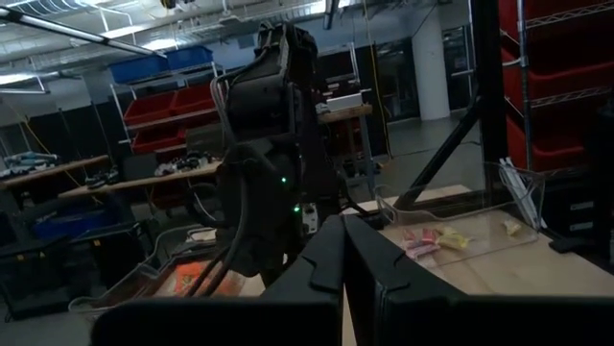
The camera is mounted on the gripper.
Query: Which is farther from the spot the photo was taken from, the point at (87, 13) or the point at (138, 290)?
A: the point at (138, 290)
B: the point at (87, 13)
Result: B
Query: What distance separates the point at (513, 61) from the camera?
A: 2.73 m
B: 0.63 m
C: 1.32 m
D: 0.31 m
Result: C
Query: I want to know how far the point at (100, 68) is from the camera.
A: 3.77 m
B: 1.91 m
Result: A
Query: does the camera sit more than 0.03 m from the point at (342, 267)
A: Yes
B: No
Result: A
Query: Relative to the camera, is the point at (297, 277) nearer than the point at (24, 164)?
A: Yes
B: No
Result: A
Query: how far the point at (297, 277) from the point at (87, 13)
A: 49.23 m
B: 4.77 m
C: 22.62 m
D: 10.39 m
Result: B
